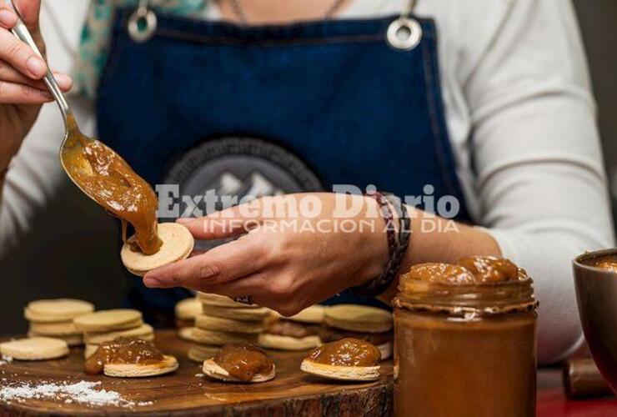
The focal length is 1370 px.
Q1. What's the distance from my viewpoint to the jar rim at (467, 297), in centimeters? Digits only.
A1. 75.9

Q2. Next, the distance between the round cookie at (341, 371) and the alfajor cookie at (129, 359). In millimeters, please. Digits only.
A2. 141

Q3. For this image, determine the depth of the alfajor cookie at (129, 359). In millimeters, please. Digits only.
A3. 876

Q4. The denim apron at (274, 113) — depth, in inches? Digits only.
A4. 44.6

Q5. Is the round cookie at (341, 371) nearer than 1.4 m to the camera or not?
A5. Yes.

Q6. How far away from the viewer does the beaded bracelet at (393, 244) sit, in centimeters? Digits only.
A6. 89.0

